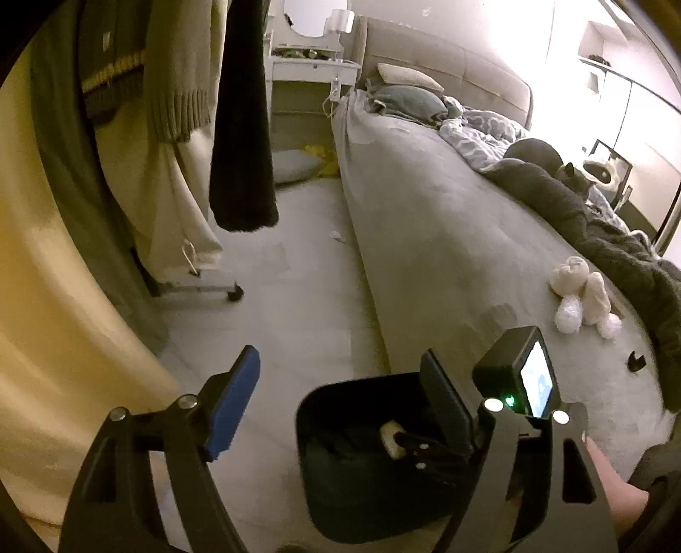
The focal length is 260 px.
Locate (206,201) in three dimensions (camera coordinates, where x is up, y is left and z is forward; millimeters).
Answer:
(138, 227, 396)

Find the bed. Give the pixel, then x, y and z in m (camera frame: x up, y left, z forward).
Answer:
[447, 238], at (0.070, -0.181, 0.402)

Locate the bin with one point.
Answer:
[366,481]

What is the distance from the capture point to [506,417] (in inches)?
2.45

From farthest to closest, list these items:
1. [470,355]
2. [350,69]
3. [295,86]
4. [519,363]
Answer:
1. [295,86]
2. [350,69]
3. [470,355]
4. [519,363]

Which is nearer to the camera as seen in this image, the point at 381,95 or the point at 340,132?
the point at 381,95

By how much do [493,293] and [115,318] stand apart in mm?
576

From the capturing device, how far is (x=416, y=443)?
0.20 m

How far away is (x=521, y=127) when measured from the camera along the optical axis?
3.991 feet

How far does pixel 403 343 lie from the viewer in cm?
49.9

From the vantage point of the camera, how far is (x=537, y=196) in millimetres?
444

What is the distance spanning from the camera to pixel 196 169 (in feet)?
1.06

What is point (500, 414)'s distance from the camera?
64 millimetres

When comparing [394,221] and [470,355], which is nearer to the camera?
[470,355]

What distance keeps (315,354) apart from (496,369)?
1.877 feet

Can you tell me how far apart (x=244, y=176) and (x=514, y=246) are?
19.07 inches

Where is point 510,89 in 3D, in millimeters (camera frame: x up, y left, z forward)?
(1491, -1340, 1264)

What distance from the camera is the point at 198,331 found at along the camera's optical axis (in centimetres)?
63.9

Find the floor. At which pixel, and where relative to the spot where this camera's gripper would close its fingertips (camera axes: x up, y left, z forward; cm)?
[298, 298], offset (-1.6, 11.7, 64.2)

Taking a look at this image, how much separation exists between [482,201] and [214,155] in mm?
509
